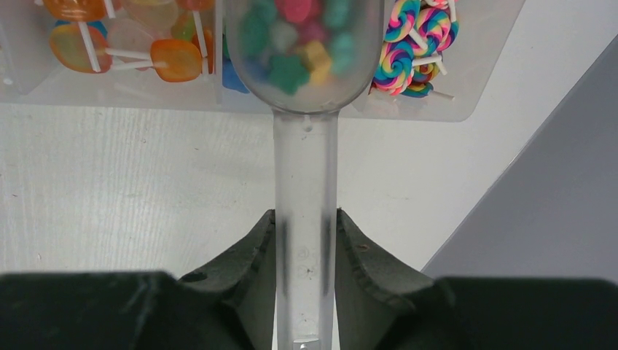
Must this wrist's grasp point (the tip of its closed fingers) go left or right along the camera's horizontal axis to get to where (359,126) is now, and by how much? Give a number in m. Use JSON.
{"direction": "right", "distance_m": 0.039}

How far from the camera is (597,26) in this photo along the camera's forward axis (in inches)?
9.79

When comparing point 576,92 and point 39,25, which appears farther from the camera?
point 576,92

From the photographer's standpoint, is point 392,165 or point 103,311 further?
point 392,165

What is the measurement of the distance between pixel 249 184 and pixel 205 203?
0.036 meters

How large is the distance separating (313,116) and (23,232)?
219mm

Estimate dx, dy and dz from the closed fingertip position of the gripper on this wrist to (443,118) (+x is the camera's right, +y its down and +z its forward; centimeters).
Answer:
(8.1, -5.3, 3.8)

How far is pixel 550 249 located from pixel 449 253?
4.07 inches

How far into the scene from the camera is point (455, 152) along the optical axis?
285 mm

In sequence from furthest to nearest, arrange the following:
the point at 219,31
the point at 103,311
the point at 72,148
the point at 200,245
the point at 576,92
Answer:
the point at 576,92, the point at 200,245, the point at 72,148, the point at 219,31, the point at 103,311

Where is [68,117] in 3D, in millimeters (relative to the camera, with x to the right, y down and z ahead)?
(-136, -34, 175)

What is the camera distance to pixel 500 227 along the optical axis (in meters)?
0.365

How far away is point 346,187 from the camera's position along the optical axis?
0.269 metres

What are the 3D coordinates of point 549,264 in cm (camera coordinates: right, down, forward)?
(25.2, 9.1, 32.8)

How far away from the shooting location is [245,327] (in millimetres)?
62

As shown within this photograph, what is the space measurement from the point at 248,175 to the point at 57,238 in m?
0.139

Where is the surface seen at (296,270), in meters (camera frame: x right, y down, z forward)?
(-0.005, 0.037, 0.125)

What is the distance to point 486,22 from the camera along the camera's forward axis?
170 mm

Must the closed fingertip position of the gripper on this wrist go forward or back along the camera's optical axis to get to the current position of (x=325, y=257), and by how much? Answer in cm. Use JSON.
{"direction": "back", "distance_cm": 2.2}

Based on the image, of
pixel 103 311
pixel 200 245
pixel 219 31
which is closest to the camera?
pixel 103 311

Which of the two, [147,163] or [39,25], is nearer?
[39,25]

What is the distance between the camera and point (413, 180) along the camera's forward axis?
0.289 meters

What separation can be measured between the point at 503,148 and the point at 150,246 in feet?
1.071

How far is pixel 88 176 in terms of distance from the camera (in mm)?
198

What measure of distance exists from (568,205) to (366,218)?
209 mm

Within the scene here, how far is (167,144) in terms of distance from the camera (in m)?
0.201

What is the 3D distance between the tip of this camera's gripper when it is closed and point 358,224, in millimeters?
163
